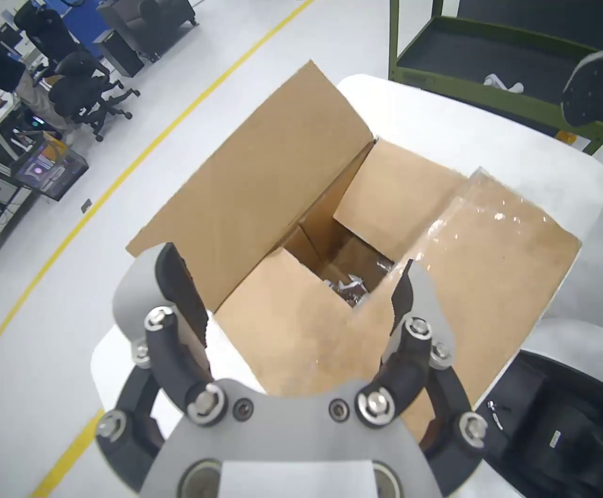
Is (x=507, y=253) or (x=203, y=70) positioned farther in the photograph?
(x=203, y=70)

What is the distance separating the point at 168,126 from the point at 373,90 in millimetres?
1985

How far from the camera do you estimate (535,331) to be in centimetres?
52.3

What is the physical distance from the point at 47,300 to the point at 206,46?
2790 mm

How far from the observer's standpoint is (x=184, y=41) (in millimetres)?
2493

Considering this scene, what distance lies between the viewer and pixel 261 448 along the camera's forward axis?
5.2 centimetres

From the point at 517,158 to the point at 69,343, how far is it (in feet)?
7.363

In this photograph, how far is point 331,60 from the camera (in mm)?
1593

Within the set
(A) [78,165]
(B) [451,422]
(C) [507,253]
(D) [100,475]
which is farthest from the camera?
(A) [78,165]

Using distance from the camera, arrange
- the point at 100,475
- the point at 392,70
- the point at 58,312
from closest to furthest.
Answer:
the point at 392,70, the point at 100,475, the point at 58,312

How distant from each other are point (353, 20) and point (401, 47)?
0.610 metres

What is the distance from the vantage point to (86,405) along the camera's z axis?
116.6cm

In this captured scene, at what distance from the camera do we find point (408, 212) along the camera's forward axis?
273mm

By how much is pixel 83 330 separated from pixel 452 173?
1.985m

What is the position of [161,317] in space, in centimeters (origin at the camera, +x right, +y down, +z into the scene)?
(-4.6, 2.3, 7.8)

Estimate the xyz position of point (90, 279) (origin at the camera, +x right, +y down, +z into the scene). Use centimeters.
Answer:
(-141.7, 20.4, 150.4)

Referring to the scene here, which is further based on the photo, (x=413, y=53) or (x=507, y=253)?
(x=413, y=53)

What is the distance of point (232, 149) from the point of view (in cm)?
24.6

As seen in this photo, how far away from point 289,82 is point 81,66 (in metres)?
2.861

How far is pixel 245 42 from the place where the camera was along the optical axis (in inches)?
80.81

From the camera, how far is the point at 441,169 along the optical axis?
0.252 meters

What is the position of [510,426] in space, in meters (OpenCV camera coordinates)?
(0.541, 0.436, 0.497)

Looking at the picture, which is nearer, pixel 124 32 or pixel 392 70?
pixel 392 70
